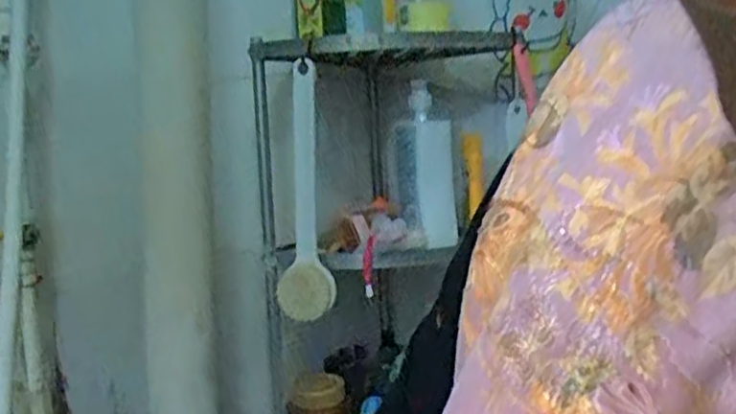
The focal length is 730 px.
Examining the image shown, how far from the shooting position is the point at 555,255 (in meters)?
0.22

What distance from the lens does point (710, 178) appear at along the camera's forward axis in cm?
19.2

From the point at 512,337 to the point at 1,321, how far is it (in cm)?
102.6

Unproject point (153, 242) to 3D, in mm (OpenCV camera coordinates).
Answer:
(-385, 65, 1313)

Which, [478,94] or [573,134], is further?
[478,94]

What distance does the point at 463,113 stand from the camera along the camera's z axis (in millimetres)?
1123

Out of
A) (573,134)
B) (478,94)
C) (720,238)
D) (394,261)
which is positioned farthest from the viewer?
(478,94)

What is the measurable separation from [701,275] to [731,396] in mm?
31

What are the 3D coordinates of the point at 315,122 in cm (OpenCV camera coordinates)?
(-7.2, -11.8, 101.3)

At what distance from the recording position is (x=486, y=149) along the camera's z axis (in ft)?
3.82

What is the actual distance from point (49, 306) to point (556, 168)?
1.03 meters

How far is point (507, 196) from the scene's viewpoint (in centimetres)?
25.1

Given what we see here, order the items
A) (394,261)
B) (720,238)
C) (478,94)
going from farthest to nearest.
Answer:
1. (478,94)
2. (394,261)
3. (720,238)

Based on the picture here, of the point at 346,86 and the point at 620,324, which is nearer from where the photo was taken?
the point at 620,324

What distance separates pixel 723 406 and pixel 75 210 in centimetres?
106.2

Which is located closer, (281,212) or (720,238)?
(720,238)

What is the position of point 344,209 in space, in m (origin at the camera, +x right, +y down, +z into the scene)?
(-0.037, 0.004, 1.163)

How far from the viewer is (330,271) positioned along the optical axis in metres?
1.02

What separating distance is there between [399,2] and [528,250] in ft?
2.97

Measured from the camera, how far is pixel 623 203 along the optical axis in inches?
8.36

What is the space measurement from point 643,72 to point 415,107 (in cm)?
81.1

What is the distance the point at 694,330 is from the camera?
17.9cm

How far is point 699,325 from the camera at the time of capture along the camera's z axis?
0.18m
